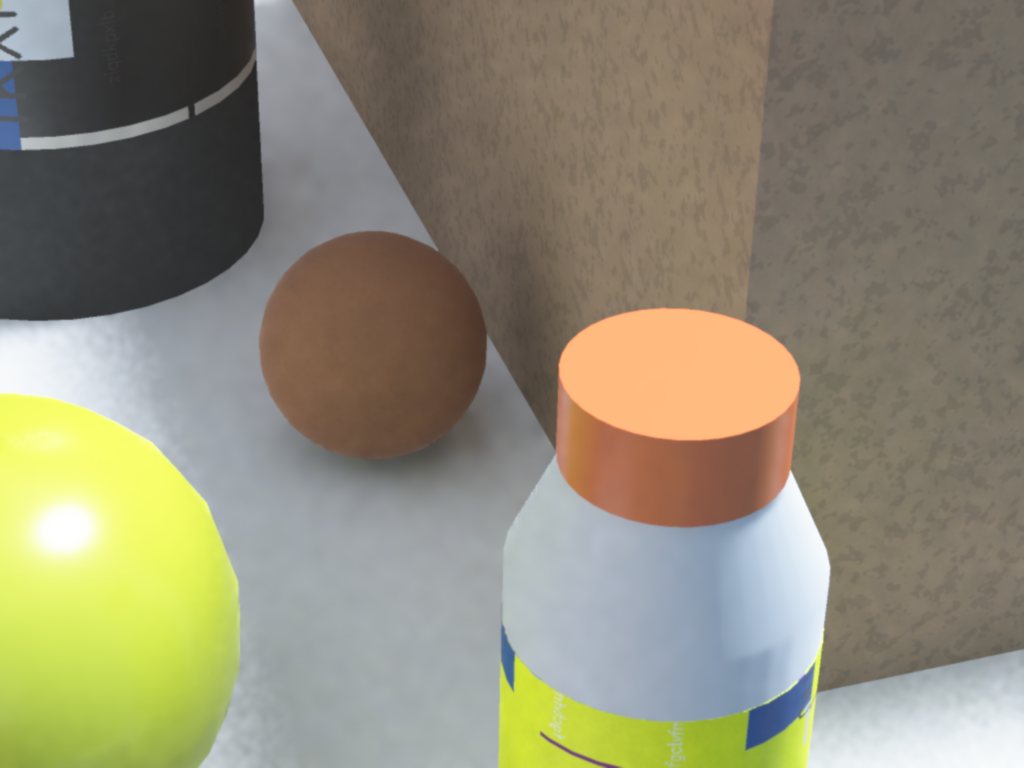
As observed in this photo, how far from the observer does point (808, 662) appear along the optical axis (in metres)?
0.290

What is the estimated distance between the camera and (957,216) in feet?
1.074

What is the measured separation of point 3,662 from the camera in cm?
29.5

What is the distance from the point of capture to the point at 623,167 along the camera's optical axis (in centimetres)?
36.6

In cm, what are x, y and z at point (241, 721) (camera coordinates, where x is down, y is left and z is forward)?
(5.5, 4.4, 36.4)

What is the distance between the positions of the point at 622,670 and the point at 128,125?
210mm

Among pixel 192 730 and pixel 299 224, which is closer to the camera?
pixel 192 730

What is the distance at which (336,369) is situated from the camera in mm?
400

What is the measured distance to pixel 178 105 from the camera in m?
0.453

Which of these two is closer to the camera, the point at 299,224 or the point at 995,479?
the point at 995,479

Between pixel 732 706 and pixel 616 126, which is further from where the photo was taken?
pixel 616 126

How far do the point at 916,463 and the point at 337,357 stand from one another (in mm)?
108

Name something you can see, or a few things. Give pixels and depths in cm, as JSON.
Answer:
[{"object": "ball", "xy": [373, 345], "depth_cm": 39.9}]

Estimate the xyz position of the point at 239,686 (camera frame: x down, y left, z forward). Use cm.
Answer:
(5.0, 4.5, 37.1)

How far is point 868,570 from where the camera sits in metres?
0.361

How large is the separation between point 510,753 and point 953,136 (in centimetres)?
10.8

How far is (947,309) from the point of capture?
336mm

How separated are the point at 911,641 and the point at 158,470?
0.431ft
